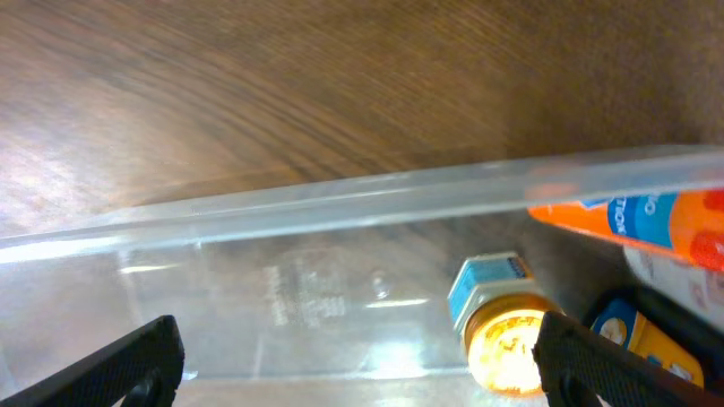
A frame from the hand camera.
fingertip approach distance the container at 298,275: 0.09 m.
the container at 298,275 left or right of hand: Left.
